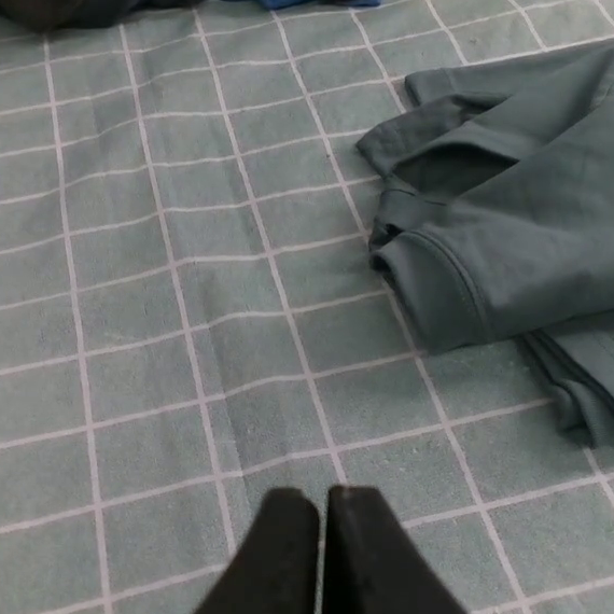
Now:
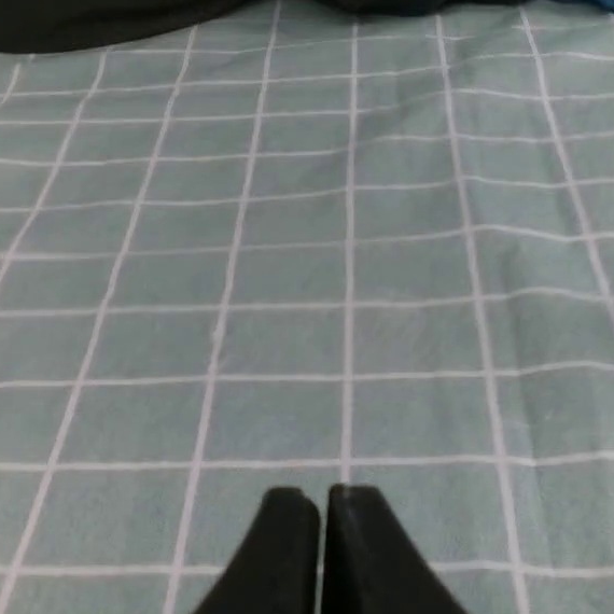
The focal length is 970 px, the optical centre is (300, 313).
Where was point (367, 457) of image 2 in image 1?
[114, 497]
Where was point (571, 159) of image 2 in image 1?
[251, 176]
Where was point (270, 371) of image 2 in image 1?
[22, 433]
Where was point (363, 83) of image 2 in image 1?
[62, 112]
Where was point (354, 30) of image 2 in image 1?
[46, 51]
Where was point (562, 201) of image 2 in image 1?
[247, 220]
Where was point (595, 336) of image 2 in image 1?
[279, 351]
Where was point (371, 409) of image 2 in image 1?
[112, 453]
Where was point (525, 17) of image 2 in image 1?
[199, 23]
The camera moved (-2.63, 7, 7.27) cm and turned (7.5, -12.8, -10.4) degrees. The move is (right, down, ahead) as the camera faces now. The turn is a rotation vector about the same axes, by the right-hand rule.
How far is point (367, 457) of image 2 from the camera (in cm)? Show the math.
Match in image 1: (114, 497)
Lens distortion: small
Without the rotation = (114, 497) rotated by (-7.5, 12.8, 10.4) degrees = (288, 609)
Shift in y = 609 - 457 = 152 px
Pixels from centre = 609 - 313 = 296 px
Depth = (focal length * move down - pixels from centre * move ahead) / shift = (970 * 7 - 296 * 7.27) / 152 = (6790 - 2151.92) / 152 = 4638.08 / 152 = 30.5 cm
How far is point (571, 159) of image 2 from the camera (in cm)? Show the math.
Match in image 1: (251, 176)
Lens distortion: small
Without the rotation = (251, 176) rotated by (-7.5, 12.8, 10.4) degrees = (482, 316)
Shift in y = 316 - 159 = 157 px
Pixels from centre = 316 - 313 = 3 px
Depth = (focal length * move down - pixels from centre * move ahead) / shift = (970 * 7 - 3 * 7.27) / 157 = (6790 - 21.81) / 157 = 6768.19 / 157 = 43.1 cm
